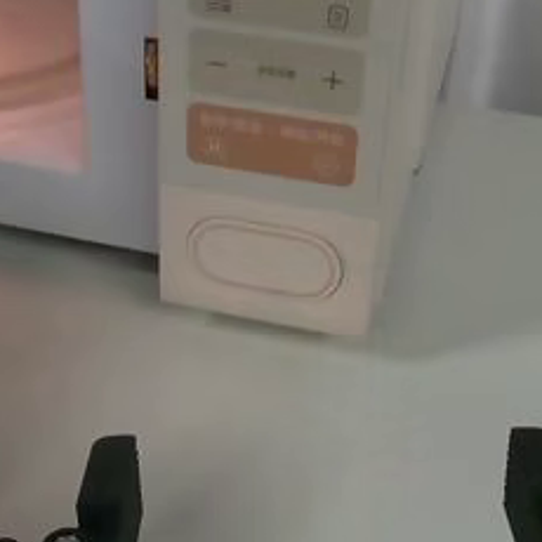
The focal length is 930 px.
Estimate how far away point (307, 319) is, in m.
0.344
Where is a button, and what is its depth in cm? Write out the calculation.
Position in the image: (269, 255)
Edges: (188, 245), (344, 271)
Size in the image = √((344 − 188)² + (271 − 245)²) = 158 px
True size ≈ 5.8 cm
Distance from the camera = focal length × true size ÷ size in the image = 930 × 5.8 ÷ 158 = 34.1 cm
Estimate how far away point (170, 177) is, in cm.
32.9
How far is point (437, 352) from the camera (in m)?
0.360
